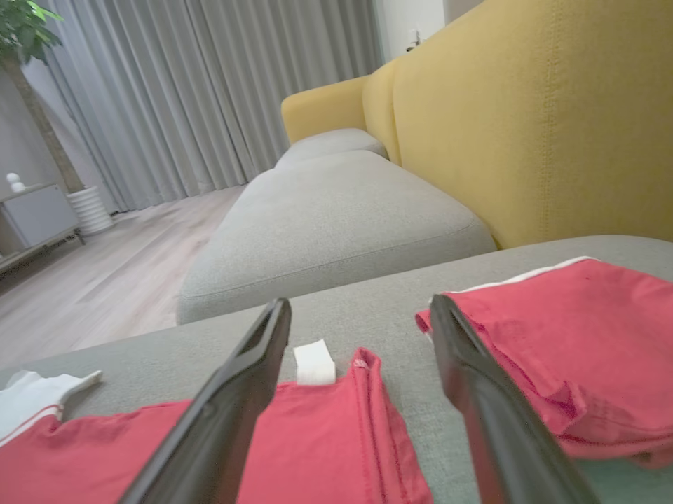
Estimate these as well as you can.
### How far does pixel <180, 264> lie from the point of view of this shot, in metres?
1.759 m from the camera.

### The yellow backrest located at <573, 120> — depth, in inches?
Maybe 16.7 in.

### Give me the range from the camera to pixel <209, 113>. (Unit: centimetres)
Its depth is about 338.5 cm.

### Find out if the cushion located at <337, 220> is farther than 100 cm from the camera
No.

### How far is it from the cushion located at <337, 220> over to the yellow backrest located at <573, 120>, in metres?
Around 0.378 m.

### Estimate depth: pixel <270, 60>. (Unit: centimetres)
About 323.7 cm.

